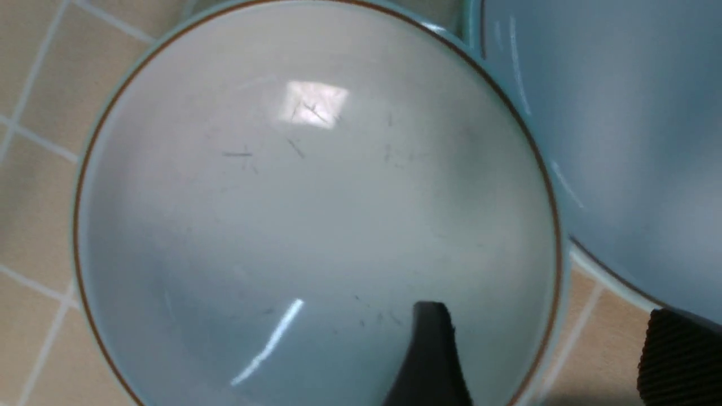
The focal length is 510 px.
**What's the camera depth reading for the surface at (611,34)? [cm]**
14.5

**Guess how far the surface at (525,366) is from the lens. [cm]**
15.6

**The bowl @ (315,197) — depth? [cm]**
16.2

